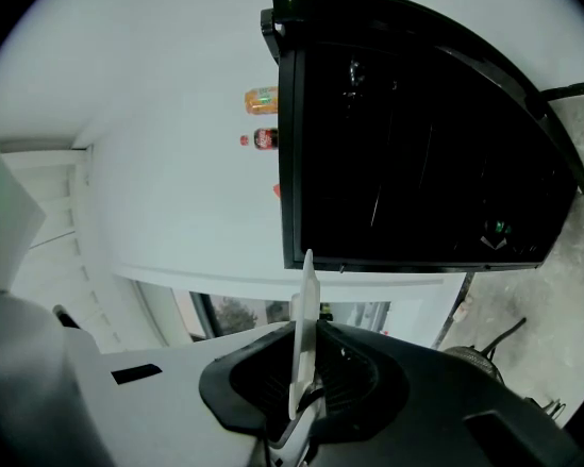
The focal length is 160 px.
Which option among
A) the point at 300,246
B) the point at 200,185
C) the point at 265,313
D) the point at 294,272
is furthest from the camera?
the point at 265,313

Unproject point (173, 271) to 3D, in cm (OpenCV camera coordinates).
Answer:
(-65.6, 20.0, 78.0)

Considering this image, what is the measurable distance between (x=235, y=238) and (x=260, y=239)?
4.02 inches

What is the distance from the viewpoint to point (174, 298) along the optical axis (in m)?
1.118

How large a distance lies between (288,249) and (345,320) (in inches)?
48.00

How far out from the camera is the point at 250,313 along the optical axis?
1.184 meters

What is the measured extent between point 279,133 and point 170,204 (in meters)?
0.640

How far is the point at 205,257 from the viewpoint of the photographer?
2.280 ft

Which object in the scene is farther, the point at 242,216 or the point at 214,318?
the point at 214,318

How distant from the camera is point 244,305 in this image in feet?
3.851

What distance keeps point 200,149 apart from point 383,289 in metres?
0.934

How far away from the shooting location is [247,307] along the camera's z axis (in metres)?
1.174

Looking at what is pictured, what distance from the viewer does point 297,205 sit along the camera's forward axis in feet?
0.782

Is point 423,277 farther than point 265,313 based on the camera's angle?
No

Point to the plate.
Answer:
[303,331]

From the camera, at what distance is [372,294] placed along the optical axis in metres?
0.667

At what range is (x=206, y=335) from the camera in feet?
4.017

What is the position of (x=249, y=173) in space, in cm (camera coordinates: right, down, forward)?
(-13.7, -19.0, 49.8)
